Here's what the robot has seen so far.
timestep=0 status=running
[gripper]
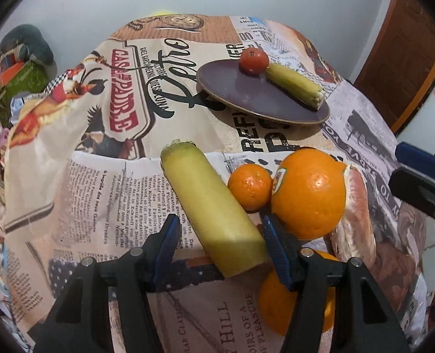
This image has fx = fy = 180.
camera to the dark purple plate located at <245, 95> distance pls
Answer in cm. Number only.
21.8

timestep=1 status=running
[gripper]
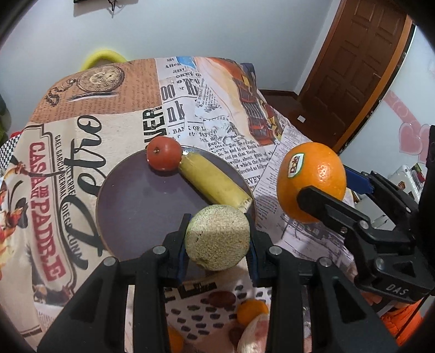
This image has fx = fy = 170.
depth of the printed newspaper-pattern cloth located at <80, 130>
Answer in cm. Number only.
23.6

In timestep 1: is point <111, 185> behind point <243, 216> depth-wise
yep

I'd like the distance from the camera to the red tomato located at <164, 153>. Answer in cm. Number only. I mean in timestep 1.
20.6

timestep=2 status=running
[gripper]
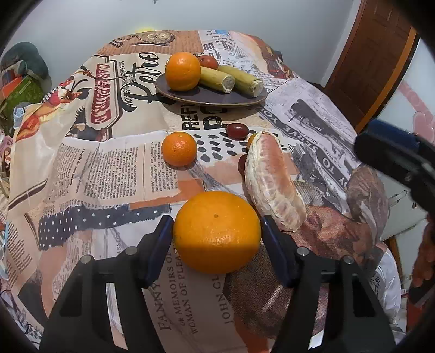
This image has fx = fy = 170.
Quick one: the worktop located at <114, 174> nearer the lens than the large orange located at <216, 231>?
nope

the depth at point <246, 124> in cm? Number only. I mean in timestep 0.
19.9

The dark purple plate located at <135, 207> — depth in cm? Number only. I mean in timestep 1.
18.9

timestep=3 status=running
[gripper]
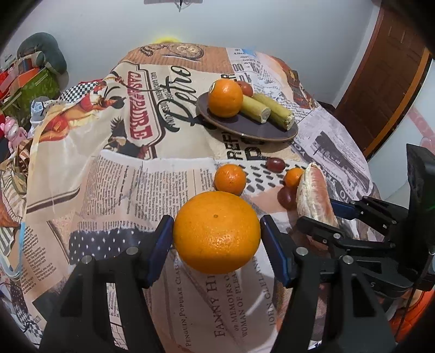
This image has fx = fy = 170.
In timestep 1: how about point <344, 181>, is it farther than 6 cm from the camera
yep

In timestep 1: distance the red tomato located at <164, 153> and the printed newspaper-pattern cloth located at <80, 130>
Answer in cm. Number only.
20.6

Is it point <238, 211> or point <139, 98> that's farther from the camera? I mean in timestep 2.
point <139, 98>

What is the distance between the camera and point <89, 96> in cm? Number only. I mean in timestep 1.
26.4

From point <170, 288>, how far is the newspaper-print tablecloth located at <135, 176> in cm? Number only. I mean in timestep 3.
13.5

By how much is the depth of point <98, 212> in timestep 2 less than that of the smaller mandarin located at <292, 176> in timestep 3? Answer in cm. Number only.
7.7

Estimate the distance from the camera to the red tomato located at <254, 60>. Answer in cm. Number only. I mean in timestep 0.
23.4

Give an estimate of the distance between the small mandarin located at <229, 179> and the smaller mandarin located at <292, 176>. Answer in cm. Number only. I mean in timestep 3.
8.9

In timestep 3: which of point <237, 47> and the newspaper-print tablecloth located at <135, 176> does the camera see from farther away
point <237, 47>

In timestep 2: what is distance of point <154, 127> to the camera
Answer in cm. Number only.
20.2

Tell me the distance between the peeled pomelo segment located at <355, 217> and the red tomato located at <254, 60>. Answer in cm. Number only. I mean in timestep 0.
25.6

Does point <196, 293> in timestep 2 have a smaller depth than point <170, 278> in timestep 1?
nope

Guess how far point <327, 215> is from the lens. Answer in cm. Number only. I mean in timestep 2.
16.1

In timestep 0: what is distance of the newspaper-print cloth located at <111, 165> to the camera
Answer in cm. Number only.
15.1

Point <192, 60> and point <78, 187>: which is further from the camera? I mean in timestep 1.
point <192, 60>

